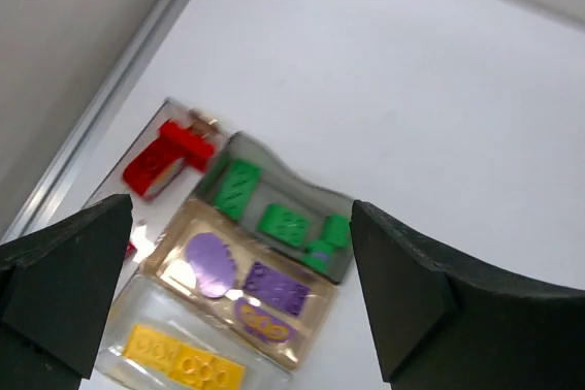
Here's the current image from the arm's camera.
Along the gripper's pointing direction, the containers located at [288, 183] lies ahead of the fingertips by 17.7 cm.
The gripper's remaining advance to be level with the red lego located at [170, 156] is 18.4 cm.
I need to move sideways to line up with the containers located at [288, 183], and the move is 4.0 cm right.
